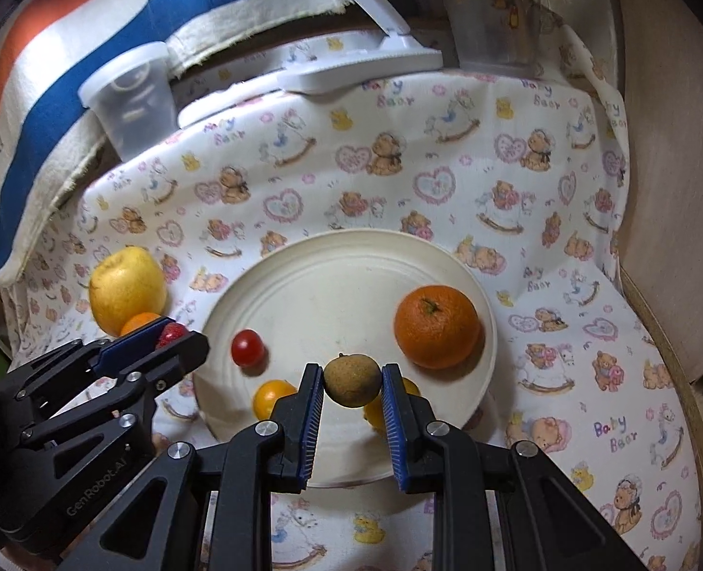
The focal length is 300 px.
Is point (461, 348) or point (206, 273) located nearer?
point (461, 348)

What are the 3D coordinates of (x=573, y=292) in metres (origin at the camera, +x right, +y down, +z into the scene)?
(0.212, 0.004, 0.223)

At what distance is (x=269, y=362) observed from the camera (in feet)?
0.625

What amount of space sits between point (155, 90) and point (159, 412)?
29.2cm

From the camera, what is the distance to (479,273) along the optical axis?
0.803 feet

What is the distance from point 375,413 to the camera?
0.136m

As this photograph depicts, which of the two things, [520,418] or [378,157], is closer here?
[520,418]

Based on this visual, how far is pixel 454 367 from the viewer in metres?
0.160

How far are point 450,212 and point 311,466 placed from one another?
0.742ft

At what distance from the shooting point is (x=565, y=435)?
0.127 meters

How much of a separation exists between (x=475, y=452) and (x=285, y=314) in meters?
0.179

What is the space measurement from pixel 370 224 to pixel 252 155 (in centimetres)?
11.9

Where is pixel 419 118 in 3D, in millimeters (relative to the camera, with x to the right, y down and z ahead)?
(52, -128, 195)

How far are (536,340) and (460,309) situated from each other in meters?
0.091

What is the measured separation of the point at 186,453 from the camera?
0.060 m

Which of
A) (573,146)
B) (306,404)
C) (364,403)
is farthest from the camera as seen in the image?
(573,146)

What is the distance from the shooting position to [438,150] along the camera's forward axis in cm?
21.4

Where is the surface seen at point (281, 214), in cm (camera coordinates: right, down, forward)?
(-6.3, -6.4, 25.5)

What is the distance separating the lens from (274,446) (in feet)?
0.230

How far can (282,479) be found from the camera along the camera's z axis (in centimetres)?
6.1

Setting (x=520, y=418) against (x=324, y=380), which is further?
(x=520, y=418)

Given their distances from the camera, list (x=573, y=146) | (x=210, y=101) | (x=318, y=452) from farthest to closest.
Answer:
1. (x=210, y=101)
2. (x=573, y=146)
3. (x=318, y=452)

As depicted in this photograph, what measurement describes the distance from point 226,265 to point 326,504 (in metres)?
0.236
